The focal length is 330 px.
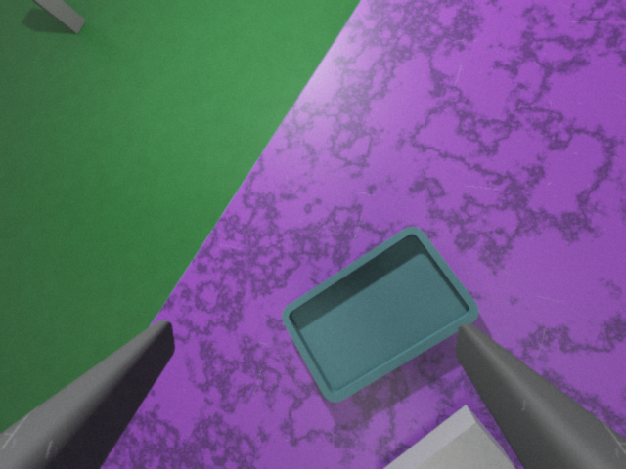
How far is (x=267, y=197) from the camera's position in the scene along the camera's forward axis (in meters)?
0.368

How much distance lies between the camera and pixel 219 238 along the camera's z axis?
1.232 feet

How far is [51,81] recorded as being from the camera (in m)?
1.414

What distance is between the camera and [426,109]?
1.110 ft

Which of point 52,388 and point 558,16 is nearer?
point 558,16

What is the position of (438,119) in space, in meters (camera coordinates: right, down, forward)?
(0.128, -0.117, 0.334)

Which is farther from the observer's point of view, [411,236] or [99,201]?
[99,201]

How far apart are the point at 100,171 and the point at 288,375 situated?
1.287 metres

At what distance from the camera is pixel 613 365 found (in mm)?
267

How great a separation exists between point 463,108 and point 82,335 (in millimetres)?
1372

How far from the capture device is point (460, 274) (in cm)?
30.6

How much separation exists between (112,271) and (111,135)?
0.534 metres

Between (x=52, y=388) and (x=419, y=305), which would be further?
(x=52, y=388)

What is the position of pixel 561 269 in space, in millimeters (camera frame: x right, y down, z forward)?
(217, 30, 286)

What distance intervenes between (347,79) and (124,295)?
1118 millimetres

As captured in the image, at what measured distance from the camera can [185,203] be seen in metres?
1.145

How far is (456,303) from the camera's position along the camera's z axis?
300 mm

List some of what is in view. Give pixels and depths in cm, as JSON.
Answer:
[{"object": "tray", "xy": [378, 314], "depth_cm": 31.6}]
